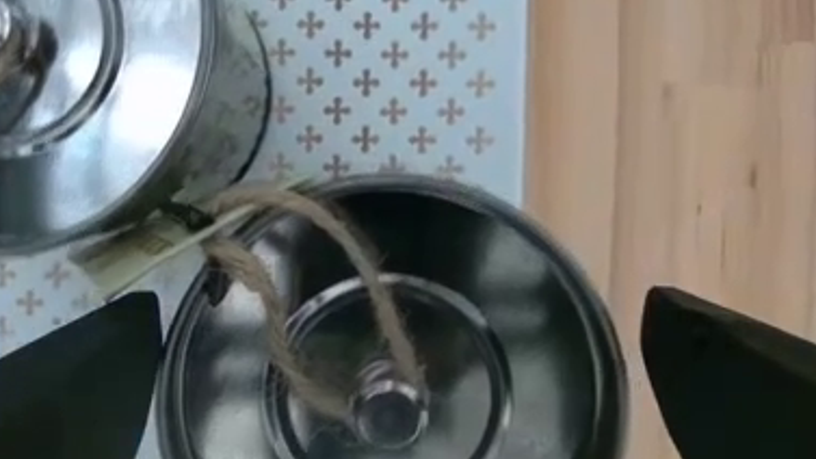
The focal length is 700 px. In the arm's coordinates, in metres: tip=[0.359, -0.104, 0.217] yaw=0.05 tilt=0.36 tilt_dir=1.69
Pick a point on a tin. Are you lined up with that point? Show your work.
Tin: pixel (382, 377)
Going straight down, the gripper lands at: (408, 319)
Error right in the picture: about -0.004 m
Error up in the picture: about -0.009 m
Picture right, in the arm's axes = (cos(yaw), sin(yaw)) = (cos(0.05), sin(0.05)) = (0.999, 0.050)
Picture up, in the arm's axes = (-sin(yaw), cos(yaw)) = (-0.050, 0.999)
Move = error right * picture right + error up * picture up = -0.004 * (0.999, 0.050) + (-0.009) * (-0.050, 0.999) = (-0.004, -0.009) m
Goal = tip + move = (0.359, -0.104) + (-0.004, -0.009) = (0.355, -0.113) m
Distance to move = sqrt((-0.004)^2 + (-0.009)^2) = 0.010 m
Lined up (within 0.02 m)? 0.010 < 0.02, so yes
